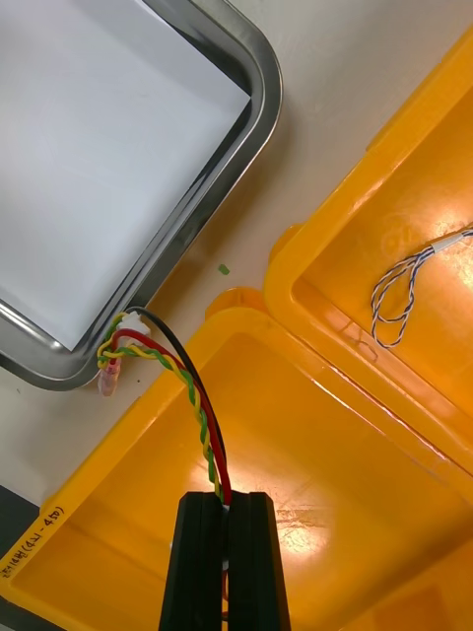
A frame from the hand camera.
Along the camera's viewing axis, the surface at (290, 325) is 211 mm out.
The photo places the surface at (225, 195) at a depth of 222 mm.
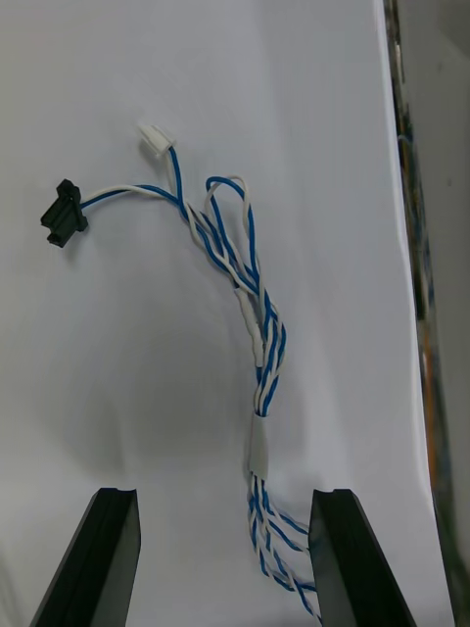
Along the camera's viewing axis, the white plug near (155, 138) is 90 mm out.
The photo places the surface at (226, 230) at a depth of 97 mm.
